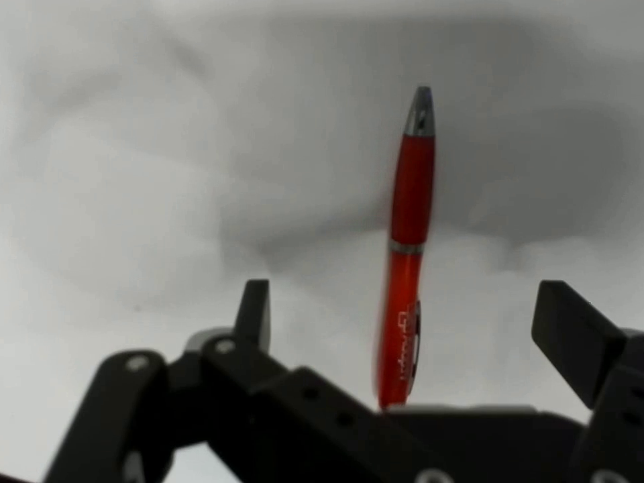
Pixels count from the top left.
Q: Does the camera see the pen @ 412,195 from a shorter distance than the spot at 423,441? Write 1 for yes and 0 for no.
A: 0
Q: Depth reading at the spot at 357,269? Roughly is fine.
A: 189 millimetres
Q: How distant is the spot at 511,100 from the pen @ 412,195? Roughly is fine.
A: 46 millimetres
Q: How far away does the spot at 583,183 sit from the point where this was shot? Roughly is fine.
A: 180 millimetres
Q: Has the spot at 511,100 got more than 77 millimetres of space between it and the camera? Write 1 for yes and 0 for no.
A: 1
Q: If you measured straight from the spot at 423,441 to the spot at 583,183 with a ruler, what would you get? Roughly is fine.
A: 132 millimetres
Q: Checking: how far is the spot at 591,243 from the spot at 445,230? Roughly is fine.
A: 56 millimetres
